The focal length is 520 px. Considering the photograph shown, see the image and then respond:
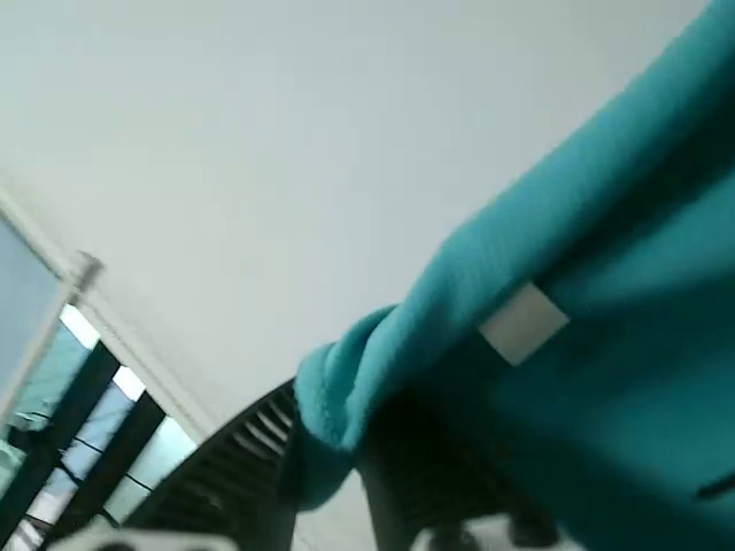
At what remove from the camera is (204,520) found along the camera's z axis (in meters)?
0.081

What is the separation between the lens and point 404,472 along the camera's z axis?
94mm
